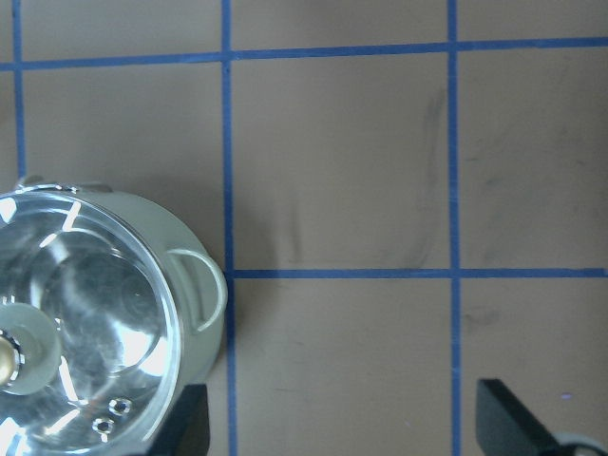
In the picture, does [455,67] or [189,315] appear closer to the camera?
[189,315]

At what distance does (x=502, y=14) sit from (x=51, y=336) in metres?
0.54

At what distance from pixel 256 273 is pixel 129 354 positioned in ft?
0.50

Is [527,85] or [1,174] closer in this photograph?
[527,85]

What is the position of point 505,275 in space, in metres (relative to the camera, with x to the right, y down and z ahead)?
(0.209, 0.053, 0.467)

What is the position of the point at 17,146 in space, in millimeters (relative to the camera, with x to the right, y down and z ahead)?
(-334, -90, 499)

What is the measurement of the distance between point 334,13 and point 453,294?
328mm

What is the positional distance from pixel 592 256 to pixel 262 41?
1.376ft

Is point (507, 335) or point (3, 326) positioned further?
point (507, 335)

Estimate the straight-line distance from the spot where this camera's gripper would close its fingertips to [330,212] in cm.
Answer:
32.7

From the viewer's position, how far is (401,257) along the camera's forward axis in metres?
0.47

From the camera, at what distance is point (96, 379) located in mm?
437

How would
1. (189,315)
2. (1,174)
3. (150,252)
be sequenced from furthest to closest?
(1,174)
(189,315)
(150,252)

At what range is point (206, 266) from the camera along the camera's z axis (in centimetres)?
44.7

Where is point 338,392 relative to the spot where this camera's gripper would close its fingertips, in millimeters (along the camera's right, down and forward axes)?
(21, 125, 323)

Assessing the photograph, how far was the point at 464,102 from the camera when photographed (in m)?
0.47

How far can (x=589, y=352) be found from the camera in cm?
46.4

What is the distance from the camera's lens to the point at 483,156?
465 mm

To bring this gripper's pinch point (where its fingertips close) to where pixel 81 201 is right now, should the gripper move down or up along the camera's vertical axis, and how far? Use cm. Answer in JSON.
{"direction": "up", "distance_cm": 7.9}

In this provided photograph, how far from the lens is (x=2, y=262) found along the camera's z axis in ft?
1.41

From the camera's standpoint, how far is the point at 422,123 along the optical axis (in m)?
0.47

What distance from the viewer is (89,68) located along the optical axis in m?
0.49

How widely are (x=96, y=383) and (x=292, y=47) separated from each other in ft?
1.32

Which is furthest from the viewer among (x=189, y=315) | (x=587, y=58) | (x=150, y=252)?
(x=587, y=58)

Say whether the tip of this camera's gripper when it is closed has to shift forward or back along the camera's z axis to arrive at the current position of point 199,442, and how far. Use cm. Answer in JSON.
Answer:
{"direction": "back", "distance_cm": 2.7}

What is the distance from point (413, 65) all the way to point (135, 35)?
1.008 ft

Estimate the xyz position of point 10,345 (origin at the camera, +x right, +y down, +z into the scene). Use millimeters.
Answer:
(-246, 99, 359)
